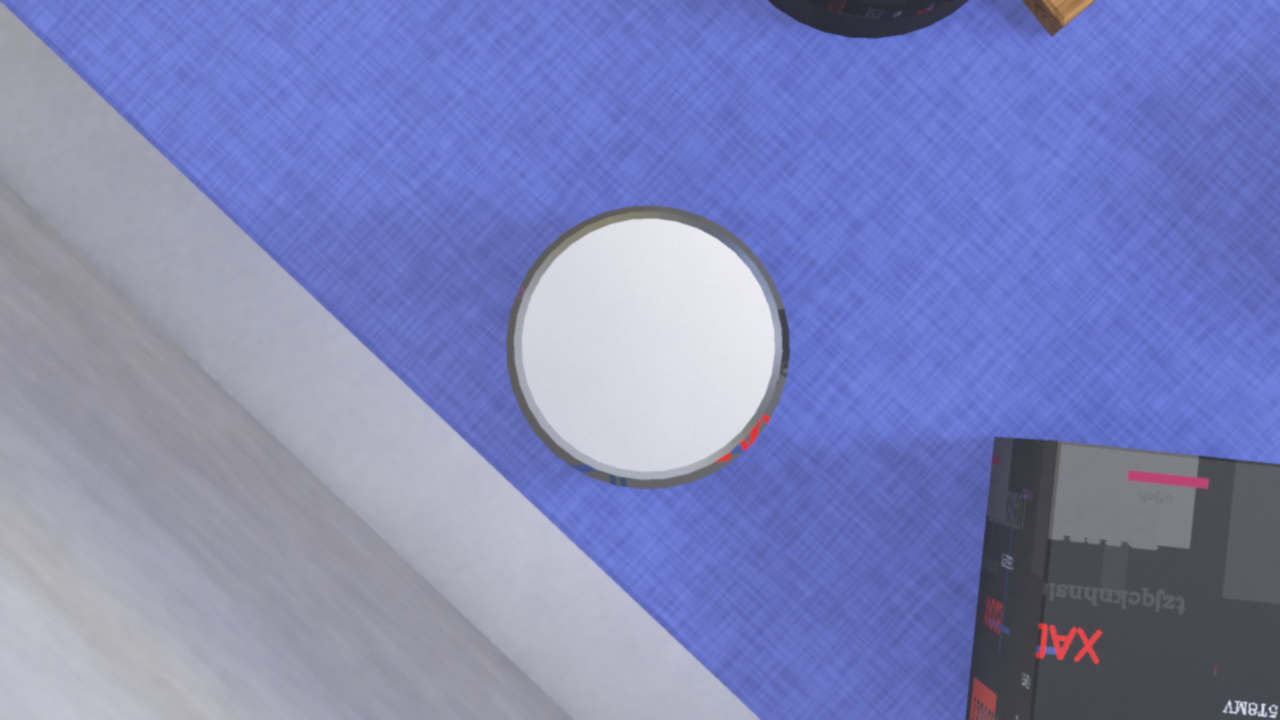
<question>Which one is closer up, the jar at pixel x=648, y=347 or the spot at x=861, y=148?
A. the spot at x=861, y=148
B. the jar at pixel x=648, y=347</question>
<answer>B.</answer>
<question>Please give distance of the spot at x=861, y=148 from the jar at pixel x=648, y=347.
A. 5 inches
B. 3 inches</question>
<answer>A.</answer>
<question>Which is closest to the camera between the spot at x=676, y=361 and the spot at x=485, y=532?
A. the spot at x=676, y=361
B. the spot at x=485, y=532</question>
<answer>A.</answer>
